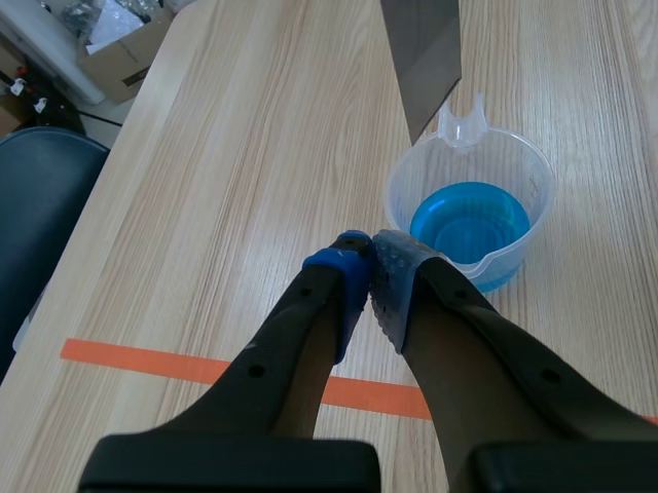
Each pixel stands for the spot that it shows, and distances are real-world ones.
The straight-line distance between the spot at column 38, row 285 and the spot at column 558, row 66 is 62 centimetres.
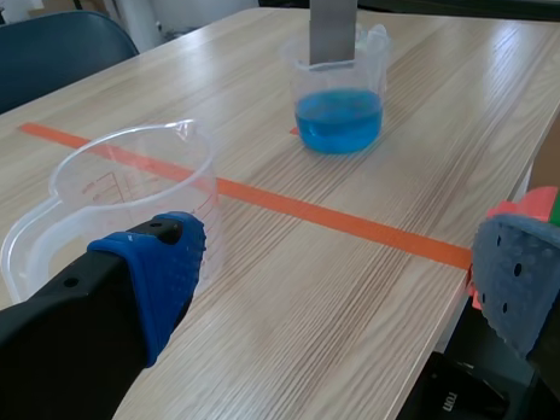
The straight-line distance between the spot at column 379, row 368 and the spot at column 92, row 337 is 18 centimetres.
